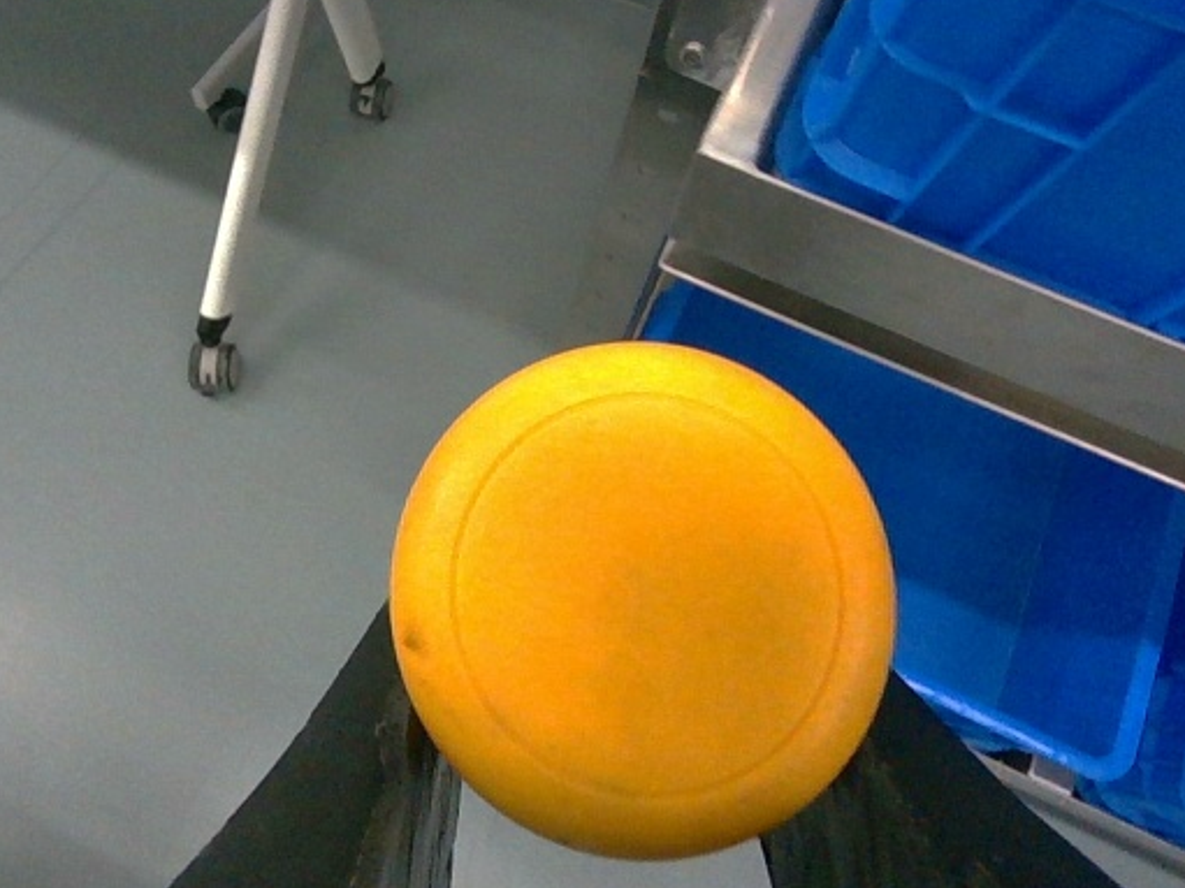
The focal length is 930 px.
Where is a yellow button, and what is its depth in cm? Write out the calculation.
Position in the image: (643, 573)
Edges: (393, 600), (893, 600)
Apparent size = 893 - 393 = 500 px
Actual size ≈ 3.7 cm
Distance from the camera = focal length · actual size / apparent size = 930 · 3.7 / 500 = 6.9 cm
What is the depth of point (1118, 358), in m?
0.329
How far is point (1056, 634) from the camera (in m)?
0.749
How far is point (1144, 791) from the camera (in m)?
0.646
